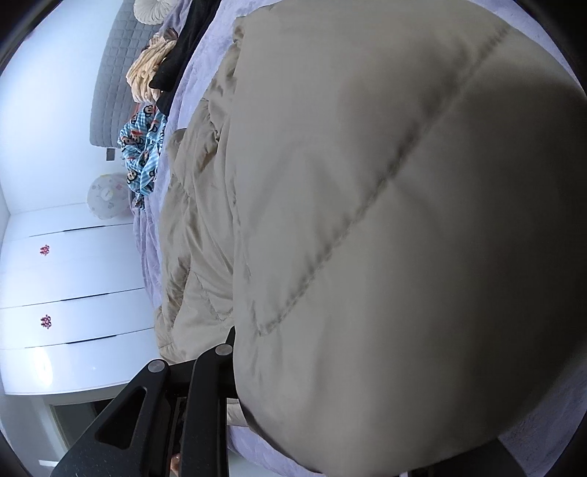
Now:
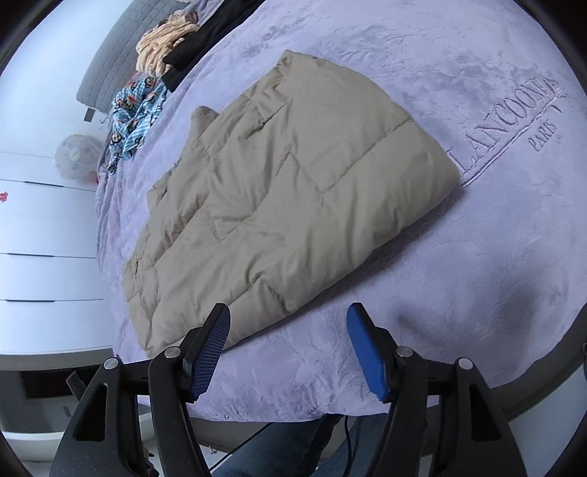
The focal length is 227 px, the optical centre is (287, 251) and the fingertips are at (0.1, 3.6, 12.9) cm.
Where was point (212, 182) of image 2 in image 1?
[190, 240]
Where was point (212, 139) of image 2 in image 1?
[184, 171]
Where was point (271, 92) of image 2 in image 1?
[224, 82]
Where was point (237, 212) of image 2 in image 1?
[225, 290]
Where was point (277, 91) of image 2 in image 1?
[233, 78]
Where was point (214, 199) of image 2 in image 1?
[197, 267]
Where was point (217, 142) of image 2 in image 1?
[190, 175]
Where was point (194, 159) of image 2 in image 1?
[172, 202]
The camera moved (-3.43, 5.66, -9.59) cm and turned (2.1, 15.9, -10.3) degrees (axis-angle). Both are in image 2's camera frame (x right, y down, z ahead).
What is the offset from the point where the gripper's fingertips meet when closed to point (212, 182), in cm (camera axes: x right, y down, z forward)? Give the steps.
Match in image 1: (190, 240)
Lens distortion: small
Corrected for the turn = (190, 240) rotated by (-2.1, -15.9, 10.3) degrees = (107, 221)
Parallax in x = 107 - 212 = -105 px
Pixels from centre = 107 - 287 = -180 px
Depth = (focal length * move right - pixels from centre * move ahead) / parallax = (227 * (-3.43) - (-180) * (-9.59)) / (-105) = (-778.61 - 1726.2) / (-105) = -2504.81 / (-105) = 23.9 cm
Right of the camera ~ -8.4 cm
Down from the camera ~ -7.8 cm
From the fingertips = (right, down, depth) - fingertips = (-8.4, -7.8, 23.9) - (0.1, 3.6, 12.9) = (-8.5, -11.4, 11.0) cm
Between the fingers? no
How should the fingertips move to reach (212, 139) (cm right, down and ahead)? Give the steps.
Match in image 1: (184, 171)
Lens distortion: noticeable, but triangulation still works here
Corrected for the turn = (184, 171) rotated by (-2.1, -15.9, 10.3) degrees = (117, 141)
Parallax in x = 117 - 212 = -95 px
Pixels from centre = 117 - 287 = -170 px
Depth = (focal length * move right - pixels from centre * move ahead) / parallax = (227 * (-3.43) - (-170) * (-9.59)) / (-95) = (-778.61 - 1630.3) / (-95) = -2408.91 / (-95) = 25.4 cm
Right of the camera ~ -9.5 cm
Down from the camera ~ -14.4 cm
From the fingertips = (right, down, depth) - fingertips = (-9.5, -14.4, 25.4) - (0.1, 3.6, 12.9) = (-9.6, -18.0, 12.5) cm
Between the fingers? no
